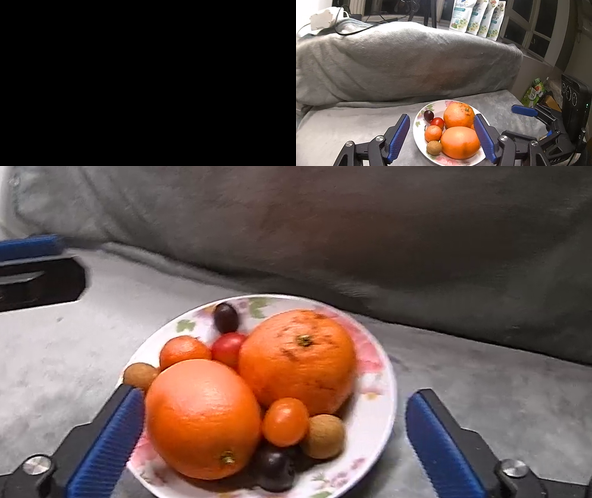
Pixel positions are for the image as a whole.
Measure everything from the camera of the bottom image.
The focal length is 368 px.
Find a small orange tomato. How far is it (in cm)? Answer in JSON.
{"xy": [286, 420], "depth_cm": 17.7}
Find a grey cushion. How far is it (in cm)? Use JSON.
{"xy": [389, 185], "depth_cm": 23.2}
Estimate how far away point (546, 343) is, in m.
0.232
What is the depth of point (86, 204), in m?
0.419
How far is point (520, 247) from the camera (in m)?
0.213
